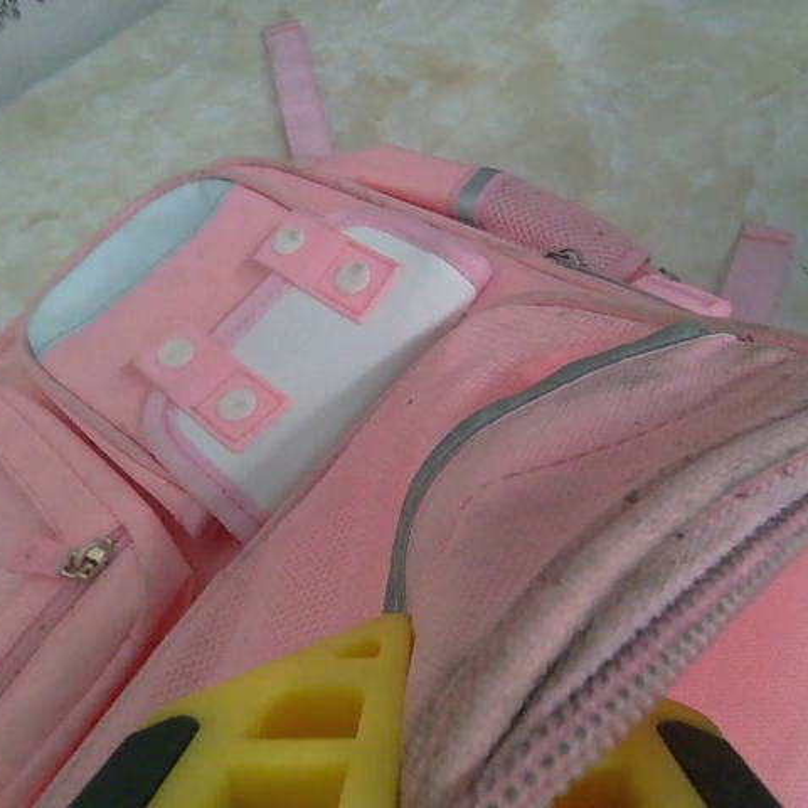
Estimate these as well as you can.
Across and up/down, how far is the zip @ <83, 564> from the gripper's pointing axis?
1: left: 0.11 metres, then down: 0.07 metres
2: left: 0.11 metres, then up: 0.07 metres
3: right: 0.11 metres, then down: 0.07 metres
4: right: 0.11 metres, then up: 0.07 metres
1
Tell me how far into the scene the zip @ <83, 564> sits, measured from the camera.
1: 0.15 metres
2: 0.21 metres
2
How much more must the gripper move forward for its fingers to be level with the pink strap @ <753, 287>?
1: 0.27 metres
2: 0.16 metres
1
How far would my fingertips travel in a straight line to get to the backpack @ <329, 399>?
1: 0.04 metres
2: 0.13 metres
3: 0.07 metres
2
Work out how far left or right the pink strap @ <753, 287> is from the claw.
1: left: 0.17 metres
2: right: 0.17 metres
2
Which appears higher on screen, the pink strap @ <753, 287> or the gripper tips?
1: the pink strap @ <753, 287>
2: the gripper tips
1
